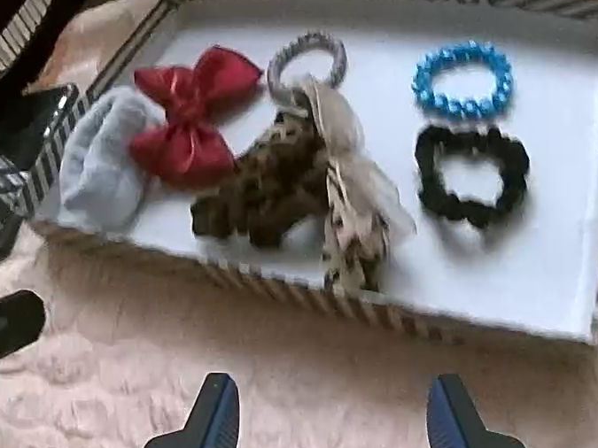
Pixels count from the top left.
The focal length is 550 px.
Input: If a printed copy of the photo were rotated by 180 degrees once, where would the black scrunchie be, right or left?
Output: left
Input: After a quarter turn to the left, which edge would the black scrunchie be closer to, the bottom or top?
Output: top
